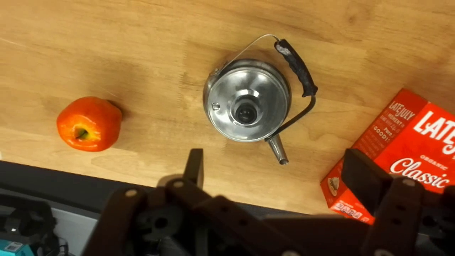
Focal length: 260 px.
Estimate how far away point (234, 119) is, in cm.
31.7
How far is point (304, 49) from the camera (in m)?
0.352
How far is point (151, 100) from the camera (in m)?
0.399
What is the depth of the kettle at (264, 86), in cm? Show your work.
True size ≈ 13.3 cm
Edge pixels: (237, 141), (287, 41)
Apparent size = √((287 − 237)² + (141 − 41)²) = 112 px
Depth = focal length × true size ÷ apparent size = 260 × 13.3 ÷ 112 = 30.9 cm
